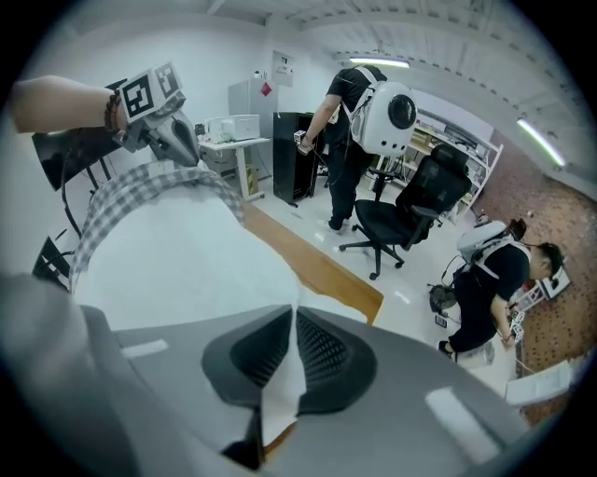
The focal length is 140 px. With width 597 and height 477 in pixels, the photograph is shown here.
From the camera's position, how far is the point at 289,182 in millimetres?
1618

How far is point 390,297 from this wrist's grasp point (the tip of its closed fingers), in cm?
119.5

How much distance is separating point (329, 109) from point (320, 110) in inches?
2.36

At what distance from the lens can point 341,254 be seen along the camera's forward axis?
1.248 metres

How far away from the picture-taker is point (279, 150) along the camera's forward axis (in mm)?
1492

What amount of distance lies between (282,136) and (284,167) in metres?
0.341

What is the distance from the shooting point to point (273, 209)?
66.61 inches

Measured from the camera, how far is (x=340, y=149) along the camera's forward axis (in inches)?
36.25

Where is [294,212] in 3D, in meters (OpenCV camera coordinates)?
(-0.025, -0.232, 1.656)

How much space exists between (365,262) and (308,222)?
71.3 centimetres

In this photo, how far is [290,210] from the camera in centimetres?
169.3

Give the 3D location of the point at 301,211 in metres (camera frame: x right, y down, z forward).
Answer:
(0.063, -0.260, 1.697)

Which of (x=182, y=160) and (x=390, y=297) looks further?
(x=390, y=297)

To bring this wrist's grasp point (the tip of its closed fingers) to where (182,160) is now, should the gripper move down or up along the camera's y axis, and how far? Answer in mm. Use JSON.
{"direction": "up", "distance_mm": 192}

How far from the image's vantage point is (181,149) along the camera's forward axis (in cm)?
20.8

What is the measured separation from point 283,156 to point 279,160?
0.084 m

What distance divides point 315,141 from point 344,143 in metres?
0.756

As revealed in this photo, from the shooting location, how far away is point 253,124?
1233 millimetres

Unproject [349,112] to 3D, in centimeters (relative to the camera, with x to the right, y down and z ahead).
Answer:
(33.7, -77.0, 72.6)

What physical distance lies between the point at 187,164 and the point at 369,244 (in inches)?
50.80

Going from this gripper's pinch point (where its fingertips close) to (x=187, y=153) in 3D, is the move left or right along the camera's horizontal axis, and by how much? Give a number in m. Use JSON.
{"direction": "left", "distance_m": 0.211}

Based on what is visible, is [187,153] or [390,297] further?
[390,297]

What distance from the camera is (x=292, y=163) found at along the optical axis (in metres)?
1.465
